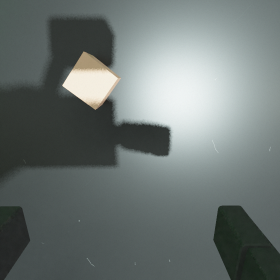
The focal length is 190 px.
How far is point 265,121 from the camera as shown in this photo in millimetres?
169

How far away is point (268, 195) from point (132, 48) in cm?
19.3

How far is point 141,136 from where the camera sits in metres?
0.172

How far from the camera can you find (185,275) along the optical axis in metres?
0.229

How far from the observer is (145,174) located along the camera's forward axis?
0.604 ft

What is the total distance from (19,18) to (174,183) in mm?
189

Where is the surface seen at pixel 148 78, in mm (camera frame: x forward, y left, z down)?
(156, -7, -51)

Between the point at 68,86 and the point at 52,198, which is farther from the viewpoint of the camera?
the point at 52,198

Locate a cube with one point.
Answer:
[91,80]

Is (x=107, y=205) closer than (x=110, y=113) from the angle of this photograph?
No

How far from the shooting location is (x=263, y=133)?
0.172 meters

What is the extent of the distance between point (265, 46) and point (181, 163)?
0.385ft

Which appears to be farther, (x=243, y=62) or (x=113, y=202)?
(x=113, y=202)

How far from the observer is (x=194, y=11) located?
141 millimetres

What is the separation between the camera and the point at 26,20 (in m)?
0.142

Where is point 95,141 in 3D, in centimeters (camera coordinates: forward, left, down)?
(17.3, 4.1, 0.2)

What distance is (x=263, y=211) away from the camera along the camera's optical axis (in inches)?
7.85

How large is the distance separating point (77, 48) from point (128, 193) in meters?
0.138
